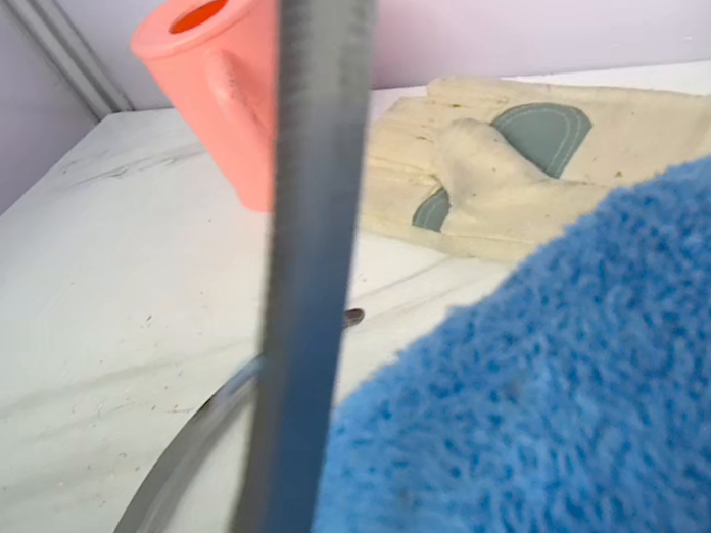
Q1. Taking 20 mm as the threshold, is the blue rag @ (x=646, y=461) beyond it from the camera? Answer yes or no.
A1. Yes

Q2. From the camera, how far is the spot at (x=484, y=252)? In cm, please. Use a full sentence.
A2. Relative to the camera, the spot at (x=484, y=252) sits at a depth of 34.2 cm.

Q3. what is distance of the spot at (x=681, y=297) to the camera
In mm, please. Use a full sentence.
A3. Seen from the camera, the spot at (x=681, y=297) lies at a depth of 64 mm.

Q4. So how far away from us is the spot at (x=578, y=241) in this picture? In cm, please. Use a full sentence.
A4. From the viewpoint of this photo, the spot at (x=578, y=241) is 7.1 cm away.

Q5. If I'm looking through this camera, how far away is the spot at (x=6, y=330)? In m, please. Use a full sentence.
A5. Looking through the camera, the spot at (x=6, y=330) is about 0.541 m away.

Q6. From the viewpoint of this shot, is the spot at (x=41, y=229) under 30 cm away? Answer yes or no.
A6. No

